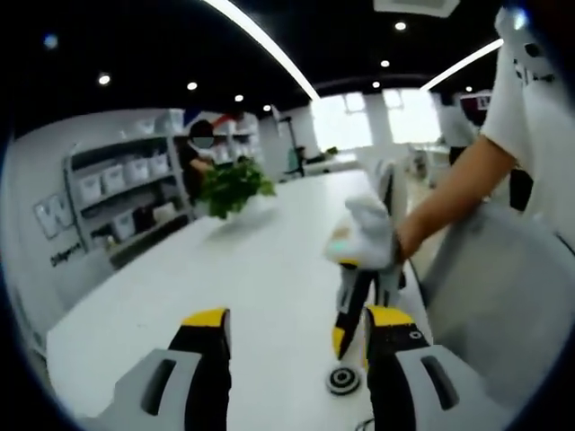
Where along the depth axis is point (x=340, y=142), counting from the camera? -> 4542 mm.
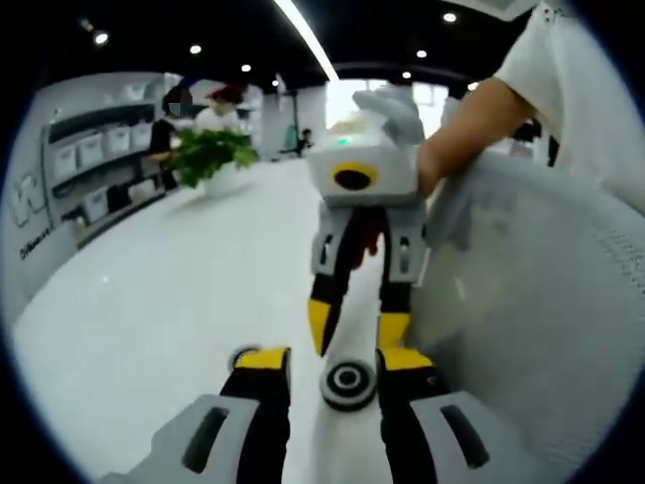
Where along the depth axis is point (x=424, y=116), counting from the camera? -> 3923 mm.
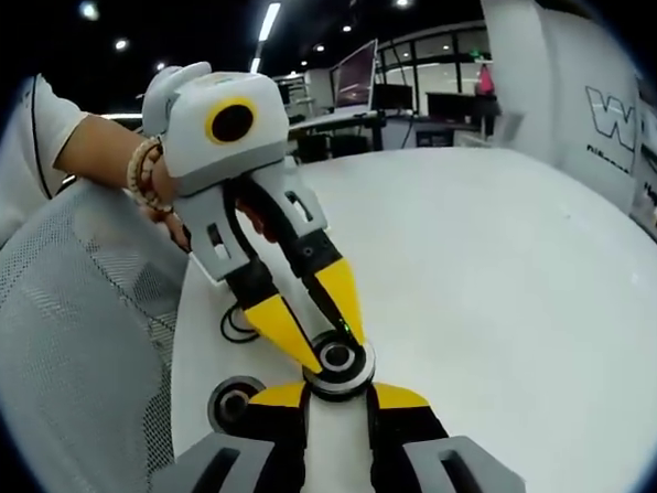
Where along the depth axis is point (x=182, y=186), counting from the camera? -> 111 mm.
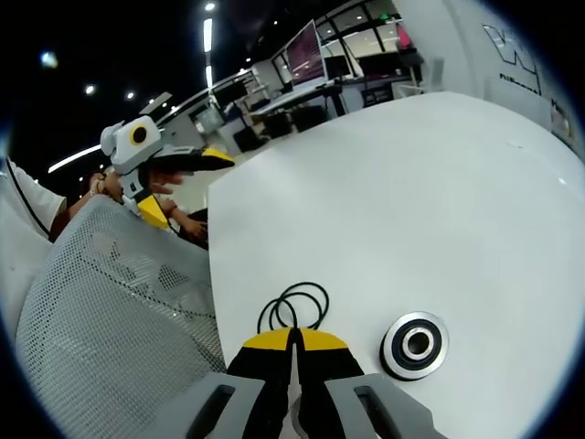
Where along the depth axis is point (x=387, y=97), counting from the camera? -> 1529 mm.
